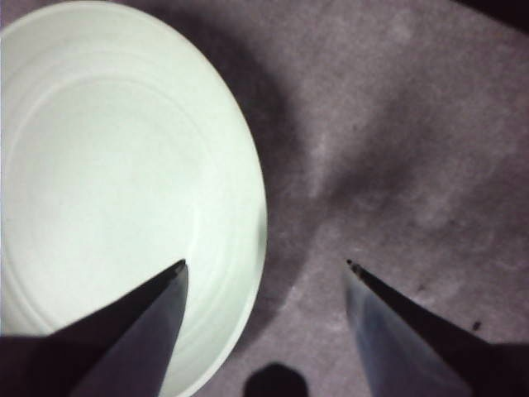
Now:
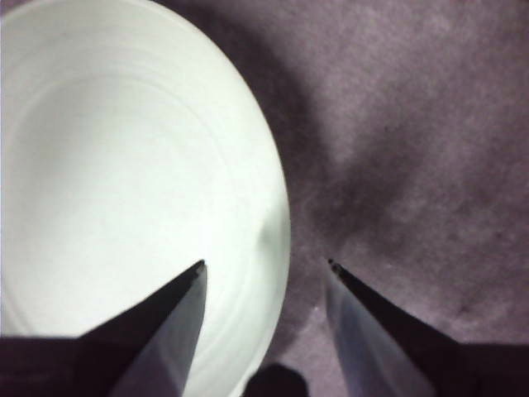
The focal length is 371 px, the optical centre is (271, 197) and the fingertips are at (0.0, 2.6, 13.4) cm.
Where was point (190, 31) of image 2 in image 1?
[179, 40]
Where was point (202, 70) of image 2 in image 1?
[190, 75]
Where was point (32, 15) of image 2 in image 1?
[37, 23]
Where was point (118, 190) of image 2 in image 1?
[116, 182]
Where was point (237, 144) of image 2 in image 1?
[222, 141]
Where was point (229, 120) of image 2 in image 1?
[215, 120]
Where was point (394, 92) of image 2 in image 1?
[361, 94]
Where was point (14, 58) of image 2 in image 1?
[20, 62]
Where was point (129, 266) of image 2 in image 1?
[127, 251]
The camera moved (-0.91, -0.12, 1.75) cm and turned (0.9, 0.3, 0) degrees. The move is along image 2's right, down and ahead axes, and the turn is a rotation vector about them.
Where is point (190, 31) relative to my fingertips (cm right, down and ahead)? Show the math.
Match in image 1: (179, 40)
Lens distortion: small
Without the rotation = (179, 40) rotated by (-0.9, -0.3, 0) degrees = (178, 47)
Parallax in y = 47 - 31 = 16 px
Pixels from centre = 47 - 197 = -150 px
Depth = (focal length · move down - pixels from centre · move ahead) / parallax = (371 · (-0.12) - (-150) · 1.75) / 16 = (-44.52 - (-262.5)) / 16 = 217.98 / 16 = 13.6 cm
Right of the camera = (x - centre x) · depth / focal length = (190 - 271) · 13.6 / 371 = -3.0 cm
Down from the camera = (y - centre y) · depth / focal length = (31 - 197) · 13.6 / 371 = -6.1 cm
From the fingertips = (right, down, depth) - fingertips = (-3.0, -6.1, 13.6) - (0.0, 2.6, 13.4) = (-3.0, -8.7, 0.2) cm
Between the fingers? no
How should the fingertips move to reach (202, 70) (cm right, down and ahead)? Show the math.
Match in image 1: (190, 75)
Lens distortion: small
Without the rotation = (190, 75) rotated by (-0.9, -0.3, 0) degrees = (188, 81)
Parallax in x = 188 - 202 = -14 px
Pixels from centre = 188 - 271 = -83 px
Depth = (focal length · move right - pixels from centre · move ahead) / parallax = (371 · (-0.91) - (-83) · 1.75) / (-14) = (-337.61 - (-145.25)) / (-14) = -192.36 / (-14) = 13.7 cm
Right of the camera = (x - centre x) · depth / focal length = (202 - 271) · 13.7 / 371 = -2.5 cm
Down from the camera = (y - centre y) · depth / focal length = (70 - 197) · 13.7 / 371 = -4.7 cm
From the fingertips = (right, down, depth) - fingertips = (-2.5, -4.7, 13.7) - (0.0, 2.6, 13.4) = (-2.5, -7.3, 0.3) cm
Between the fingers? no
